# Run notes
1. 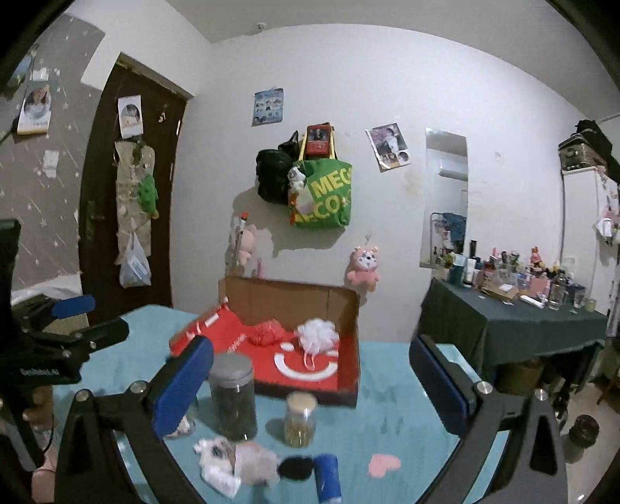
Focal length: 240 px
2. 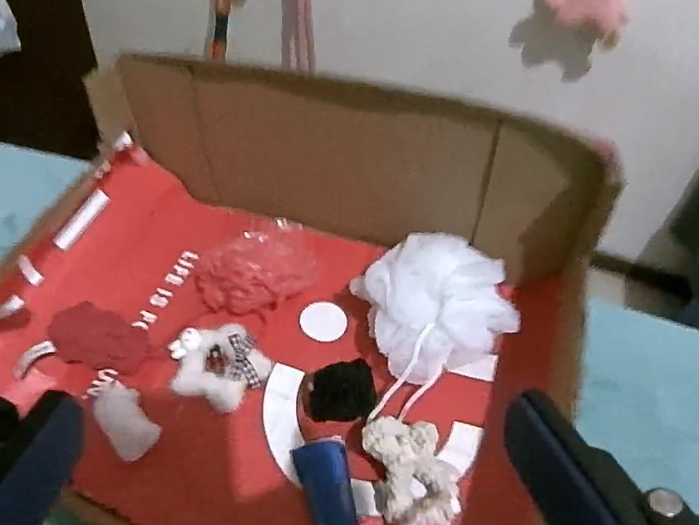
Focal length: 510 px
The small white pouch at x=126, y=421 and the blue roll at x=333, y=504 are 12.7 cm apart.
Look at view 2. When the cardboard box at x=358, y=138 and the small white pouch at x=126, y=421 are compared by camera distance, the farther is the cardboard box.
